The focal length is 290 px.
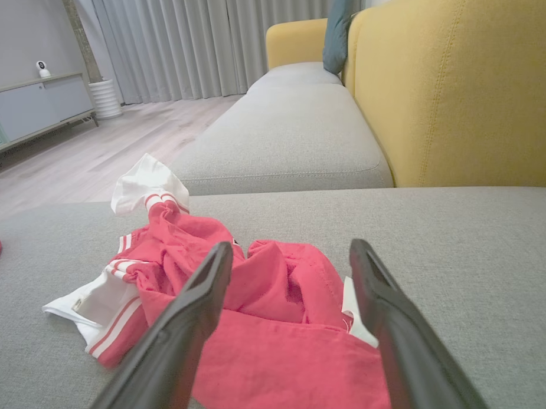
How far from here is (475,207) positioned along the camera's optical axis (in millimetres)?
377

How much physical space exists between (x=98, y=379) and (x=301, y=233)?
243mm

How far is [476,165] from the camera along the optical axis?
1.709ft

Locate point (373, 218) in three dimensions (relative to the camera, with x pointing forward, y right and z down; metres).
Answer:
(0.371, 0.131, 0.018)

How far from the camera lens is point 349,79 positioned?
1.631 m

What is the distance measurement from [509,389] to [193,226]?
0.958 feet

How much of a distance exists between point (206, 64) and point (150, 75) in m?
0.737

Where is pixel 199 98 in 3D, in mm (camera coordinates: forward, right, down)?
(3843, -935, -1349)

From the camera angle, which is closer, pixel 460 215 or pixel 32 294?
pixel 32 294

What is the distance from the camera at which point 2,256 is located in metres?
0.407

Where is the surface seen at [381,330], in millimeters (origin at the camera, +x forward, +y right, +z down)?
(76, 30, 35)

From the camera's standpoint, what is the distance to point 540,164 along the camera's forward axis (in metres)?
0.504

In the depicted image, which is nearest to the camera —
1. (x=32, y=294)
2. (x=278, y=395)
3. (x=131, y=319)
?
(x=278, y=395)

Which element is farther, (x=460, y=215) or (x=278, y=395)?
(x=460, y=215)

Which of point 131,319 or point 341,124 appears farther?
point 341,124

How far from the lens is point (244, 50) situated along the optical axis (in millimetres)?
3534

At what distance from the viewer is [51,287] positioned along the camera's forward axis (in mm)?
328

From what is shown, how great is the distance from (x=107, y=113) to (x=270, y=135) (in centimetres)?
311.3

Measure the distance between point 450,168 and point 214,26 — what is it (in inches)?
143.30

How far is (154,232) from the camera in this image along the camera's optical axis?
0.287 metres

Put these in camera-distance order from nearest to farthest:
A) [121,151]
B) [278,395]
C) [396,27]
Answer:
[278,395]
[396,27]
[121,151]

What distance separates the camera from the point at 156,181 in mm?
335
